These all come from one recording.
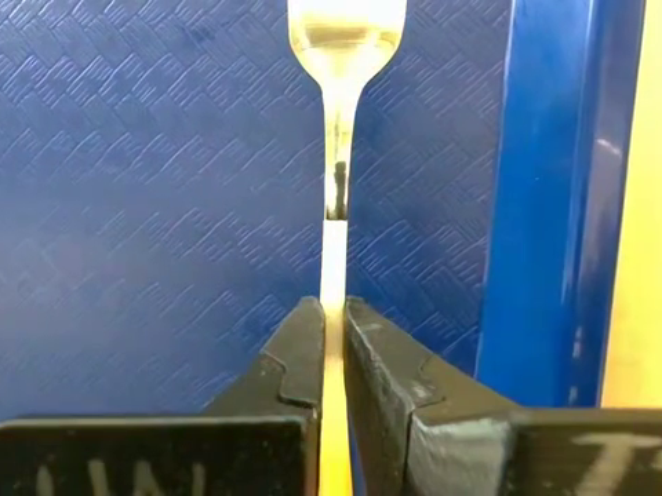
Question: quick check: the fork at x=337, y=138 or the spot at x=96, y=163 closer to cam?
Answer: The fork at x=337, y=138.

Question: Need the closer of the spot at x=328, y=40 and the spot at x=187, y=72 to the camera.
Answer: The spot at x=328, y=40.

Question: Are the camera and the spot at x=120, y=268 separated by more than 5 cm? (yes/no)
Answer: Yes.

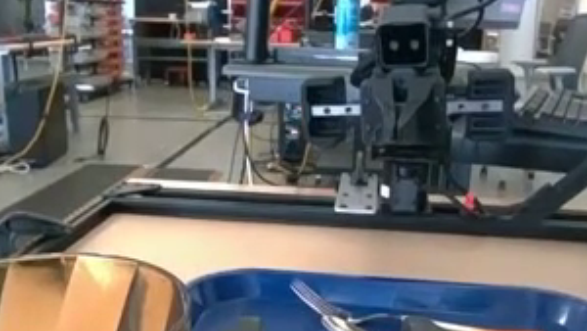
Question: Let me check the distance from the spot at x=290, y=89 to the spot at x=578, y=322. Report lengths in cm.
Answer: ~94.6 cm.

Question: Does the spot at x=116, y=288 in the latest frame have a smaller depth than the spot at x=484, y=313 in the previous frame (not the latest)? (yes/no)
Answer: No.

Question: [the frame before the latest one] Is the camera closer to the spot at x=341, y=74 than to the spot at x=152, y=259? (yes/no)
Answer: Yes.

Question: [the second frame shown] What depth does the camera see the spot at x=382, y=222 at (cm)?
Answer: ~83.8 cm.

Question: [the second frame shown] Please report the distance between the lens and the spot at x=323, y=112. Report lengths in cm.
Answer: ~62.4 cm.

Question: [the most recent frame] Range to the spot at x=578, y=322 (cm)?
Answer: ~55.2 cm.

